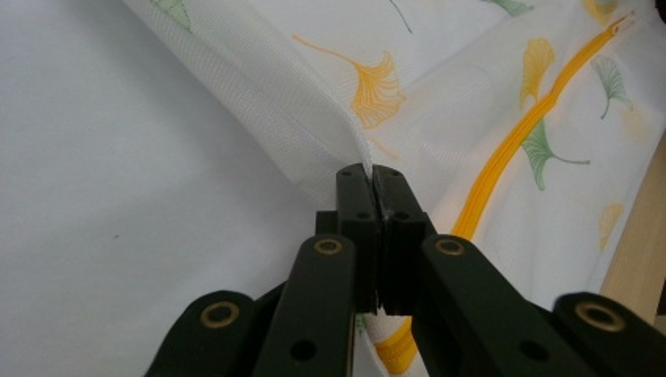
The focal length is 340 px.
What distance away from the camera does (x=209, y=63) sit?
115mm

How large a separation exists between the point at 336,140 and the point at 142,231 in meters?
0.075

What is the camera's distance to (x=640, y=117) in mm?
295

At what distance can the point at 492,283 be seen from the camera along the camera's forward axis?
0.206ft

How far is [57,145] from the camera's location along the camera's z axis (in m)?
0.113

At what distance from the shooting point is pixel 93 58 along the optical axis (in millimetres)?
123

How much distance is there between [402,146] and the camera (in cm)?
17.8

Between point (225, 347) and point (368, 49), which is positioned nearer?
point (225, 347)

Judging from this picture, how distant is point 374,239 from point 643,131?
339 mm

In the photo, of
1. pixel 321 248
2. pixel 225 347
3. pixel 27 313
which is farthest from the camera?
pixel 27 313

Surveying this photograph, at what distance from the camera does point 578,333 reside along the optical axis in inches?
2.15

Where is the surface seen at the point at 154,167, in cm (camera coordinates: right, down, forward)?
(-6.4, -0.8, 12.2)

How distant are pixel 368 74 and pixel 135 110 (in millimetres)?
111

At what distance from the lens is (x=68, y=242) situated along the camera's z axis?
0.352 feet

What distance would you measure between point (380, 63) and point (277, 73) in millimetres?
87

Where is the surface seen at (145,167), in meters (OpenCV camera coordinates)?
(-0.067, -0.008, 0.121)

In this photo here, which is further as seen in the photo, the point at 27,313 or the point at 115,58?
the point at 115,58
